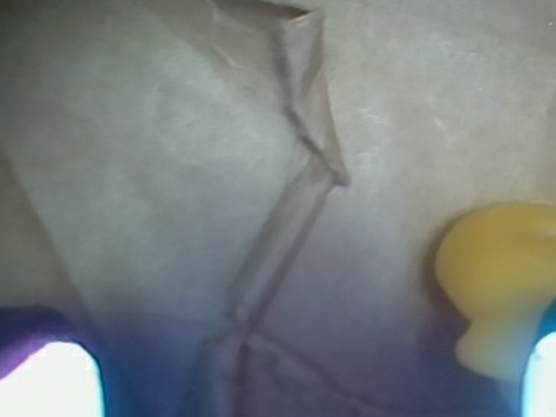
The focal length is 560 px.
Estimate the distance from the camera to the yellow duck at column 534, row 277. Measure in inches. A rough figure will do. Answer: 3 in
In this picture, how far from the camera is the spot at pixel column 129, row 130 in inches? A rough figure will do. Answer: 4 in
how far away is the spot at pixel column 359, row 358 from the spot at pixel column 408, row 211
Measure in inches. A rough figure will do. Answer: 1 in
Need depth of the spot at pixel column 384, row 124 from the camera. Measure in inches. A rough figure will do. Answer: 4 in
